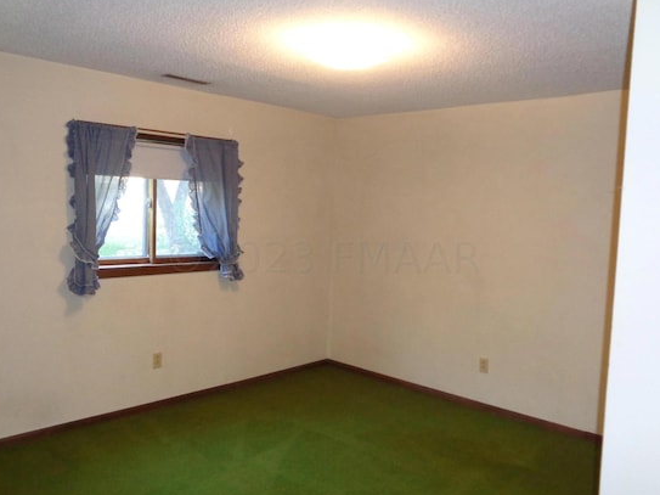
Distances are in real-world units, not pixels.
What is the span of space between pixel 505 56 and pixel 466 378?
2578 millimetres

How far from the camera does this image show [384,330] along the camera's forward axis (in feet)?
16.5

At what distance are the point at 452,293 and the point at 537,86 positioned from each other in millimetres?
1727

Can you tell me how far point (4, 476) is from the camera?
3015 millimetres

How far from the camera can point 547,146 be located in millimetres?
3996

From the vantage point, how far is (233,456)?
340cm

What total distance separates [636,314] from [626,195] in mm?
334

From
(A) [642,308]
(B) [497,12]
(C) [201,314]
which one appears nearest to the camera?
(A) [642,308]

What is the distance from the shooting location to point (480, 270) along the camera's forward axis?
437 centimetres

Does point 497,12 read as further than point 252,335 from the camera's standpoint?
No

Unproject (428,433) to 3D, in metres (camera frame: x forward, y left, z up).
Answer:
(3.86, -0.70, -1.32)

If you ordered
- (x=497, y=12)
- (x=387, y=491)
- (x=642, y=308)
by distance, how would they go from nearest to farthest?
(x=642, y=308) < (x=497, y=12) < (x=387, y=491)

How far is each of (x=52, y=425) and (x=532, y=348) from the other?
3.42m

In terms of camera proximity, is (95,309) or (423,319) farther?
(423,319)

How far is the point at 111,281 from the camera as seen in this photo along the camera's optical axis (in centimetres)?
384

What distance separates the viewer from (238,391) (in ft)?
15.1

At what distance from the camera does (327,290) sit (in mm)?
5439

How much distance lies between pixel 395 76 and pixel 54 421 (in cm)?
318

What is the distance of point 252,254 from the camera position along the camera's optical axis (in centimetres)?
474

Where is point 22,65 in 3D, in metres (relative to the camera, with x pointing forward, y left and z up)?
(3.34, 1.88, 1.11)

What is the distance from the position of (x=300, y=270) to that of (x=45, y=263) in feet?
7.47

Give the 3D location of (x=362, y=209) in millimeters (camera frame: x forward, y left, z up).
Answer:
(5151, -308, 353)

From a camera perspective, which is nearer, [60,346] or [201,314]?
[60,346]
